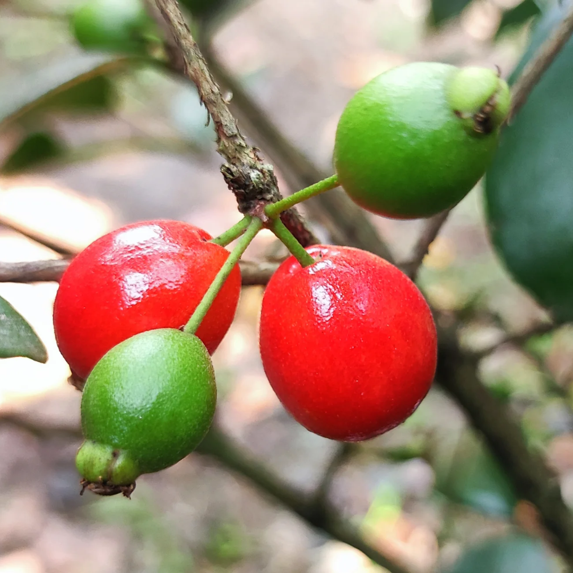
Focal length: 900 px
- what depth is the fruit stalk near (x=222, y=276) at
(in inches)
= 2.8
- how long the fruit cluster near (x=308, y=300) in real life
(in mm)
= 44
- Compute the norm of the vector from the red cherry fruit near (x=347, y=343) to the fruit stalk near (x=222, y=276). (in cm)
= 1.1
